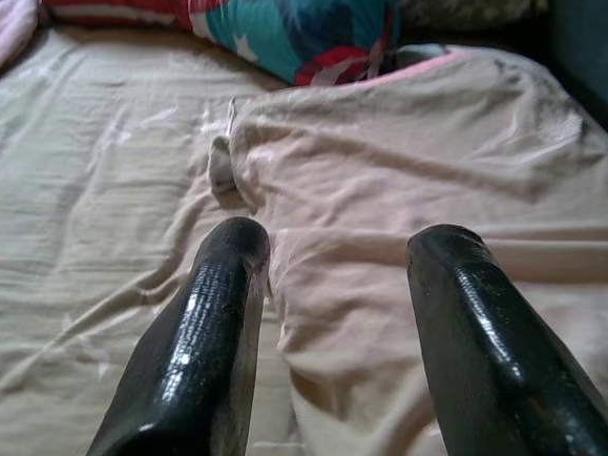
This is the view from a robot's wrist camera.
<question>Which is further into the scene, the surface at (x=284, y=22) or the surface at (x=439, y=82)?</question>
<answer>surface at (x=284, y=22)</answer>
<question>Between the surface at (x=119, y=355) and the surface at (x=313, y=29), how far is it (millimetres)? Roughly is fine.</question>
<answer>505</answer>
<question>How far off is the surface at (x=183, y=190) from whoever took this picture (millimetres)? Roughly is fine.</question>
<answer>576</answer>
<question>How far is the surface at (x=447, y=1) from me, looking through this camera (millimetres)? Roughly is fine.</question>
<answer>793</answer>
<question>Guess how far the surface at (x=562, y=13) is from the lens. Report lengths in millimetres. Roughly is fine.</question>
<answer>745</answer>
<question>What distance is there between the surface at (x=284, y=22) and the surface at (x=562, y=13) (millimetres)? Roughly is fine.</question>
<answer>513</answer>
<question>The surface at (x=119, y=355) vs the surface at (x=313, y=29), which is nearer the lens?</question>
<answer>surface at (x=119, y=355)</answer>
